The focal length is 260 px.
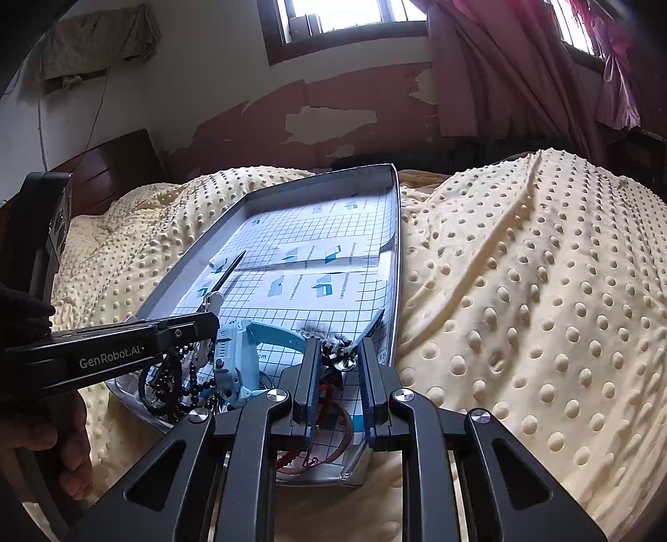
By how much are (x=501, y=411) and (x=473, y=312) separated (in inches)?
2.66

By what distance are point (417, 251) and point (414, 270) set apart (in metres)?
0.027

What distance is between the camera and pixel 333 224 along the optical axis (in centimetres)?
29.0

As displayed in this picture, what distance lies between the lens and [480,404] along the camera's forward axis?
0.116m

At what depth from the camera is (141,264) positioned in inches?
11.69

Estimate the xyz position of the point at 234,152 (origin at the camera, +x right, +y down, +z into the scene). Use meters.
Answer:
(-0.484, -0.625, 1.062)

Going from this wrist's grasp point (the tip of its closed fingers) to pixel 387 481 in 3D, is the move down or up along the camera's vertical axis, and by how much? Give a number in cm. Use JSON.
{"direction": "down", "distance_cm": 6.2}

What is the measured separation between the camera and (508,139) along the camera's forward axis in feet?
2.128

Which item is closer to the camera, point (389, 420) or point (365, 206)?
point (389, 420)

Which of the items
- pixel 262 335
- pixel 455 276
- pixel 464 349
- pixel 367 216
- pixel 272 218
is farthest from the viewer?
pixel 272 218

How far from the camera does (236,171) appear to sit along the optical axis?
44.6 cm

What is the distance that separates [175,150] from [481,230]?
5.100 feet

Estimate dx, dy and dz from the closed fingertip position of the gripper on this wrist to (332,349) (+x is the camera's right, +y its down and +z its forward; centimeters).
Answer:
(-0.3, -0.1, 0.1)

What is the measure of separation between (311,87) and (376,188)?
2.654 feet

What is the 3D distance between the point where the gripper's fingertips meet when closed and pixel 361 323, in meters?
0.049

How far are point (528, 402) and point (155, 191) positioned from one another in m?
0.954

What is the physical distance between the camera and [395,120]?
804 millimetres

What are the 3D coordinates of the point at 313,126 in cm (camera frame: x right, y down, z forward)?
(-8.7, -63.3, 90.6)

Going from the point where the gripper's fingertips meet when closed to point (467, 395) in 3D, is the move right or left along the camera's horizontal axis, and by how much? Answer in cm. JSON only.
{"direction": "right", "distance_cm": 7.2}

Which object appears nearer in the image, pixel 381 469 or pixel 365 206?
pixel 381 469

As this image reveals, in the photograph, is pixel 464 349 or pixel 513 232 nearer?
pixel 464 349

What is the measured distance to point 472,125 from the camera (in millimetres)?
652

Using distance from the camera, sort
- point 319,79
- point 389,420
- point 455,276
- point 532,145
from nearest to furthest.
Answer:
point 389,420
point 455,276
point 532,145
point 319,79

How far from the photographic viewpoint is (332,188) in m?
0.353

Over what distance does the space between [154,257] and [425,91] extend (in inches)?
37.81

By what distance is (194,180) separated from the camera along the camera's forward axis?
22.66 inches

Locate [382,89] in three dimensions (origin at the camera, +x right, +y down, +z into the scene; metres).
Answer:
(0.175, -0.710, 0.739)
